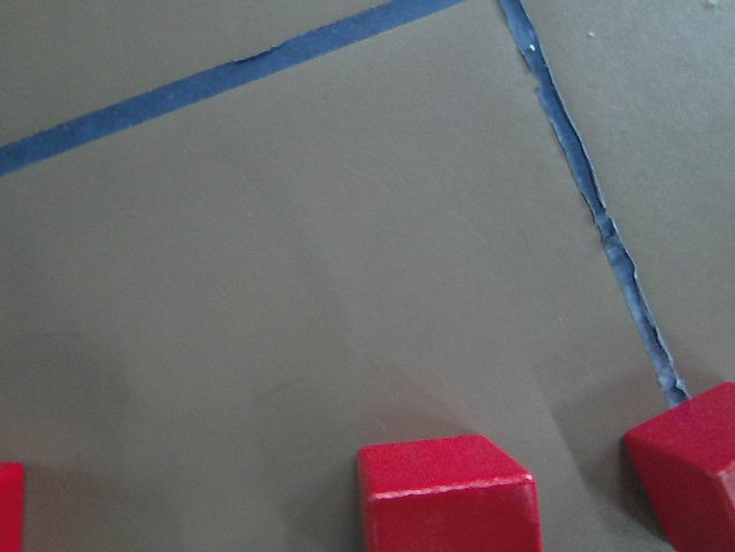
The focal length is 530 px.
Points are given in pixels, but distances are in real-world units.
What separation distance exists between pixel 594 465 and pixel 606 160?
11.9 cm

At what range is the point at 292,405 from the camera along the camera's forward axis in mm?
198

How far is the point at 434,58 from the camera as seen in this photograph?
0.21 metres

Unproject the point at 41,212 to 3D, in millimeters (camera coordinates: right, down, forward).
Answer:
(-119, -24, 194)

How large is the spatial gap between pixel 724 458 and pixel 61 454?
0.22 m

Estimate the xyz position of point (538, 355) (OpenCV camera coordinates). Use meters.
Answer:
(0.065, 0.030, 0.206)

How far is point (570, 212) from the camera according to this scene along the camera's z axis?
21.0cm

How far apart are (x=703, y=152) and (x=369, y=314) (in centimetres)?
15.1

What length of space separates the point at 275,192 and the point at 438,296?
0.07 m

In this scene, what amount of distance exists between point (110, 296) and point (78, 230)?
0.087 ft

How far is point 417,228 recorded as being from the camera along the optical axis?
8.06 inches

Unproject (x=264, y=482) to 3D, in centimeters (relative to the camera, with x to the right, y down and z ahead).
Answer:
(-3.8, 7.4, 19.5)

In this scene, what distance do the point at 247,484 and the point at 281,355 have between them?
0.158 ft

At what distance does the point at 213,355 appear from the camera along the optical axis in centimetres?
19.6

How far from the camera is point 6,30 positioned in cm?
19.6

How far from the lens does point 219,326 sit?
0.20 m

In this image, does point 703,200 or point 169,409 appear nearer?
point 169,409

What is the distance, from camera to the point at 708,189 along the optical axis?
0.705 ft

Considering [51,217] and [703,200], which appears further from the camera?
[703,200]

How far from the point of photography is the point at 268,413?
197 millimetres
